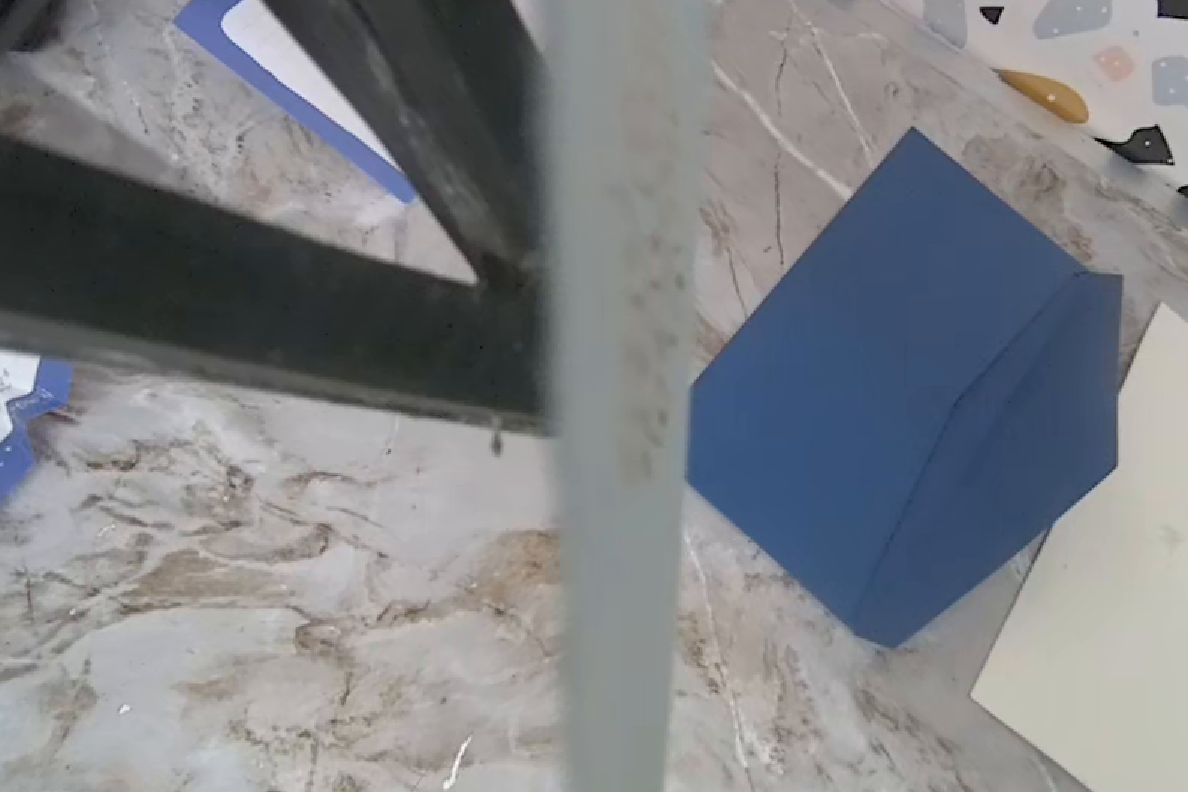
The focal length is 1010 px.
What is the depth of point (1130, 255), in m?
0.50
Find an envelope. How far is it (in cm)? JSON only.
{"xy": [901, 410], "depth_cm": 43.9}
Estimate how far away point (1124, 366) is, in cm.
47.5
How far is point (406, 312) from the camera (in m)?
0.08
